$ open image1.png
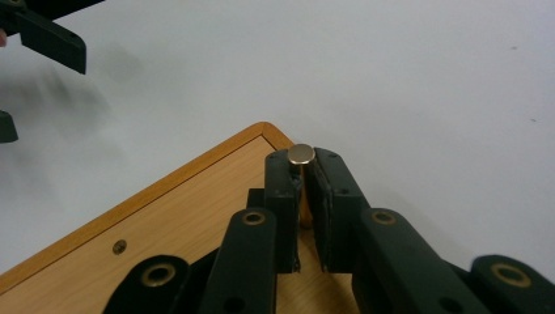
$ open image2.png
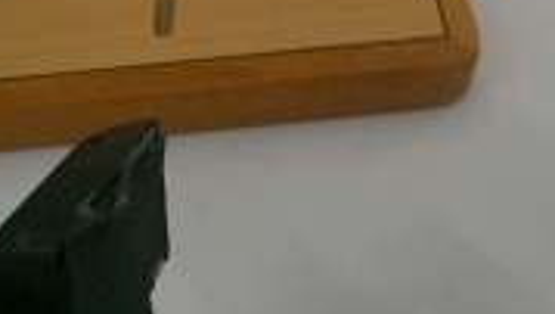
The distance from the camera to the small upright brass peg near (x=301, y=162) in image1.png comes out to 0.09 m.
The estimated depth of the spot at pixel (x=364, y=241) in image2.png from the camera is 0.17 m.
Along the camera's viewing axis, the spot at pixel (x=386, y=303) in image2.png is 0.16 m out.
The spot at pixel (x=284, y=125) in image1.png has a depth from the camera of 0.17 m.
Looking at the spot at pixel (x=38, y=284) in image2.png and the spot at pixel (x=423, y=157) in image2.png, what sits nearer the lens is the spot at pixel (x=38, y=284) in image2.png.
